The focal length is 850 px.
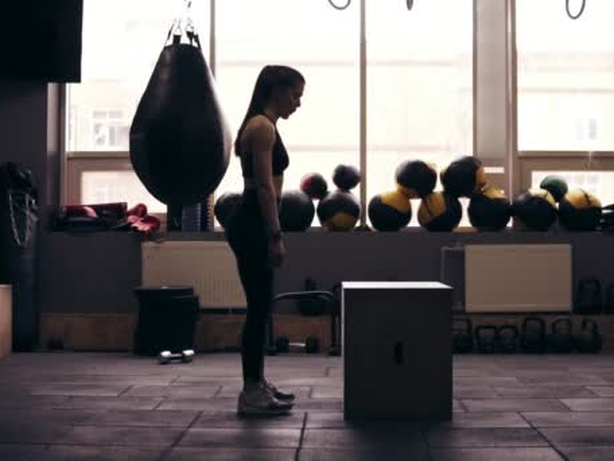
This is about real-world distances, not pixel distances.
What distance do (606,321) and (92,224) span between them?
3.71 meters

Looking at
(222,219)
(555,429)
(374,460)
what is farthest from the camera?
(222,219)

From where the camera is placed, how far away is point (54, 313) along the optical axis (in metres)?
6.08

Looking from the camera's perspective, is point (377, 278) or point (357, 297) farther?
point (377, 278)

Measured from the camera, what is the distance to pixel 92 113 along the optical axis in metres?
6.48

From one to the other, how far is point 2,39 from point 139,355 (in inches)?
94.5

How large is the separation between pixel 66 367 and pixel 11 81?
7.47ft

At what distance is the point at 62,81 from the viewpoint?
6.02m

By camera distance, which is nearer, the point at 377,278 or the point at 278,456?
the point at 278,456

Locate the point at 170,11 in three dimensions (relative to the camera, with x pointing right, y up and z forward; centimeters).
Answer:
(-105, 169, 655)

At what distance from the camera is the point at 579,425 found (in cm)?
332

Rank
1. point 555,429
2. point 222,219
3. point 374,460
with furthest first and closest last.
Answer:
point 222,219 > point 555,429 > point 374,460

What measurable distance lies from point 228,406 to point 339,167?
265 cm

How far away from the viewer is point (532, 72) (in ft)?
21.1

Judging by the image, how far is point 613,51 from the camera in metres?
6.46

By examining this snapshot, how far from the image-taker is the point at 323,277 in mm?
6019

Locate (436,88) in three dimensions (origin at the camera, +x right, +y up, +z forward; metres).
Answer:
(0.99, 1.08, 6.44)

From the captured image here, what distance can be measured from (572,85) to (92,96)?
3657 millimetres

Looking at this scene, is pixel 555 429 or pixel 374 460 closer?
pixel 374 460

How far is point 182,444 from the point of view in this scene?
2.99 metres

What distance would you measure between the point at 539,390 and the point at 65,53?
3.95m

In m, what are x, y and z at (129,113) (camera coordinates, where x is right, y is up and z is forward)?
(-1.35, 0.89, 6.45)

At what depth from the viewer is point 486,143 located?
6.47 meters
